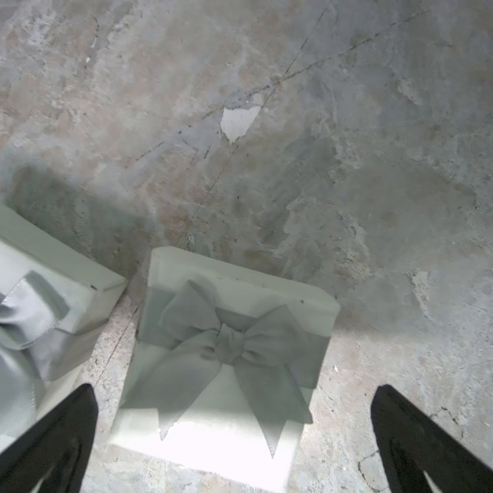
Before grasping the closed white square gift box at (x=226, y=362), what lateral and vertical alignment move is needed? -> 2 millimetres to the left / 4 millimetres up
If we only count the gripper's forward direction, how far is the closed white square gift box at (x=226, y=362) from the fingertips? -> 12 millimetres
